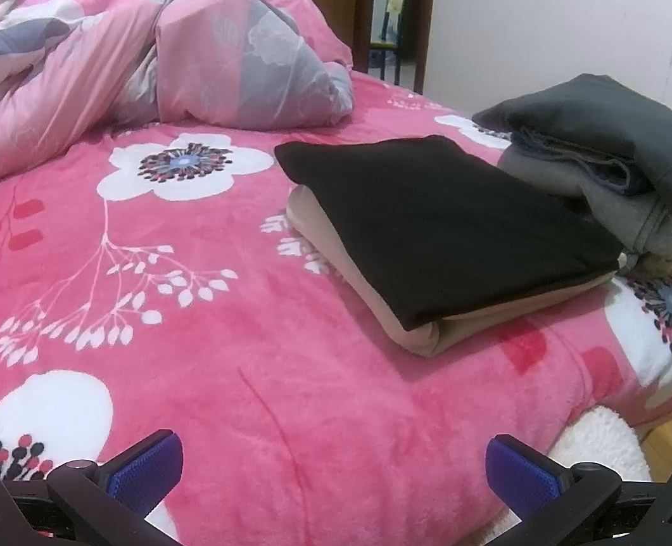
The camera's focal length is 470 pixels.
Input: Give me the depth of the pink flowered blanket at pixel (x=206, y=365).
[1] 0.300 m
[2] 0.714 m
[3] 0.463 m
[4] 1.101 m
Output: [1] 0.300 m
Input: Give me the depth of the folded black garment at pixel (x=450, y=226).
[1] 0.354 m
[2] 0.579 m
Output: [1] 0.354 m
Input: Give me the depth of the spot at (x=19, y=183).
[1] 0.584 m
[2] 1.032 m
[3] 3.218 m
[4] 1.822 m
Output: [1] 0.584 m
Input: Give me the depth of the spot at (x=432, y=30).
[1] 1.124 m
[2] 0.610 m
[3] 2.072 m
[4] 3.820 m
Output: [3] 2.072 m
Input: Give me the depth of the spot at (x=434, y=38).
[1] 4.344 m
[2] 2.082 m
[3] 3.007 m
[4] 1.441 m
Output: [2] 2.082 m
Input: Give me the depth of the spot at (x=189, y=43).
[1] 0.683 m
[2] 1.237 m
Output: [1] 0.683 m
